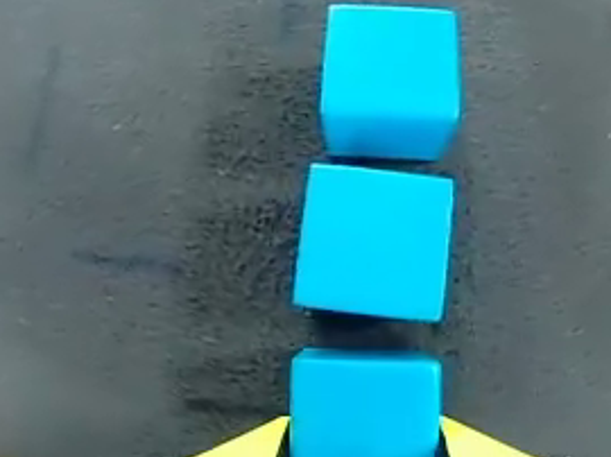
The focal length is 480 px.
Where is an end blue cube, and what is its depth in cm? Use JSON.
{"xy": [363, 424], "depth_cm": 8.8}
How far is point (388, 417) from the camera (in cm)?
8.9
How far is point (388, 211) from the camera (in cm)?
9.7
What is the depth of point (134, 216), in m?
0.126
